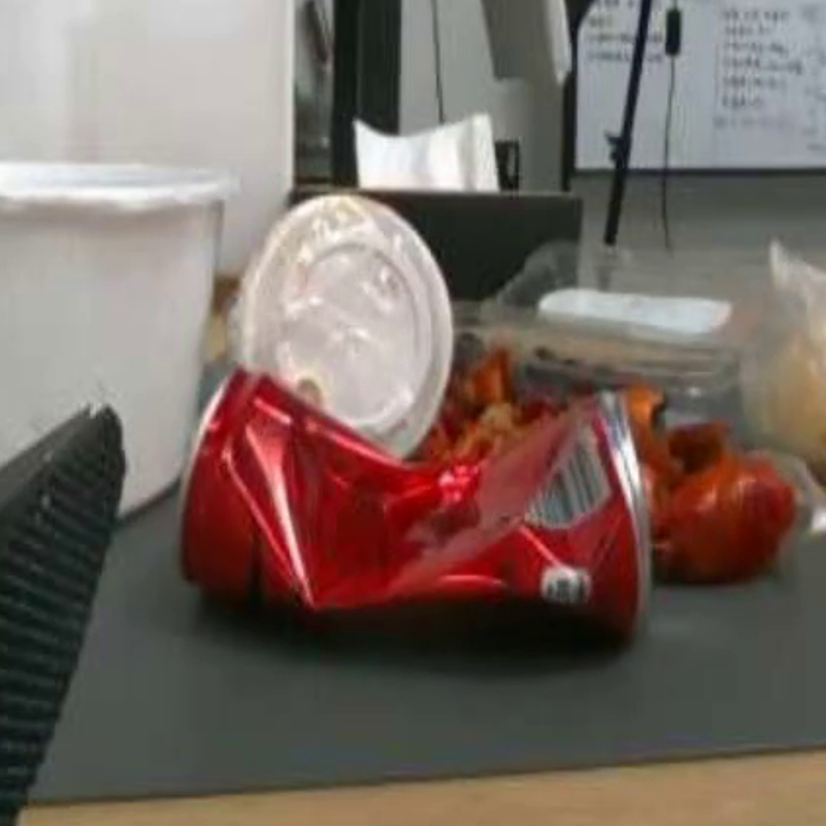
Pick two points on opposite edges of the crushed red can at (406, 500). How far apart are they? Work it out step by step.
True size: about 12.8 cm
Endpoints: (184, 484), (646, 518)
Size in pixels = sqrt((646 - 184)^2 + (518 - 484)^2) = 463 px
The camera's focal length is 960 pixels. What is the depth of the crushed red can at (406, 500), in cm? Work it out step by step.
Distance from the camera = focal length * true size / size in pixels = 960 * 12.8 / 463 = 26.5 cm
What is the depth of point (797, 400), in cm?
38.5
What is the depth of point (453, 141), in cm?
79.2
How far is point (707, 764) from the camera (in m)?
0.224
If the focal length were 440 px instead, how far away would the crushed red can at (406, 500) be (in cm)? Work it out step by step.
Distance from the camera = focal length * true size / size in pixels = 440 * 12.8 / 463 = 12.2 cm
